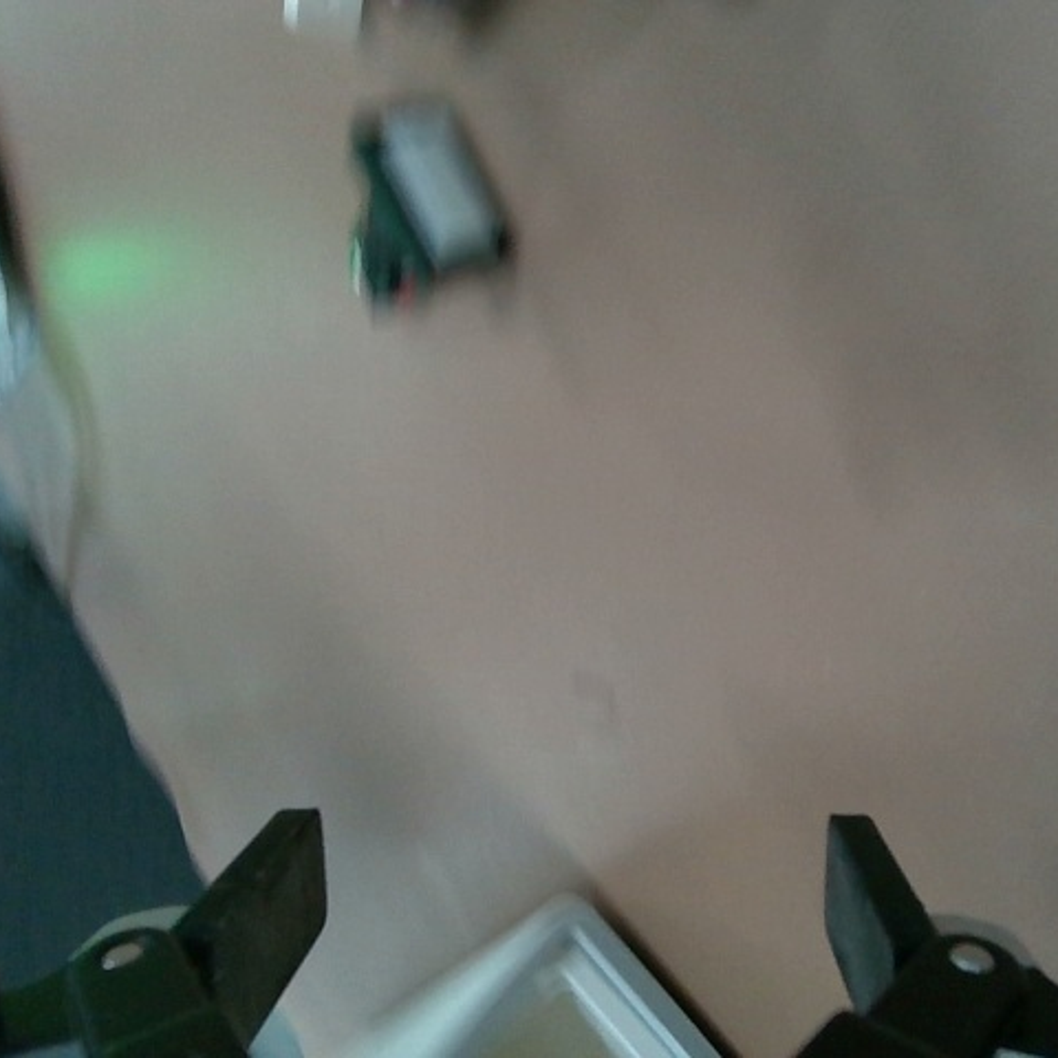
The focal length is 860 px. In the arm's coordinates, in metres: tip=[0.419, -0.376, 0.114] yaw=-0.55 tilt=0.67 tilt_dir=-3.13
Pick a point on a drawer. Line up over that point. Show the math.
Drawer: at (558, 999)
Where the gripper would land: (818, 604)
Offset right in the image ≈ -0.083 m
Offset up in the image ≈ -0.194 m
Image right, in the arm's axes = (cos(yaw), sin(yaw)) = (cos(-0.55), sin(-0.55)) = (0.853, -0.523)
Image up, in the arm's axes = (-sin(yaw), cos(yaw)) = (0.523, 0.853)
Move = offset right * image right + offset up * image up = -0.083 * (0.853, -0.523) + (-0.194) * (0.523, 0.853) = (-0.172, -0.122) m
New position = tip + move = (0.419, -0.376) + (-0.172, -0.122) = (0.247, -0.498) m
Distance to move = sqrt((-0.172)^2 + (-0.122)^2) = 0.211 m
Lined up already (within 0.02 m)? 0.211 >= 0.02, so no
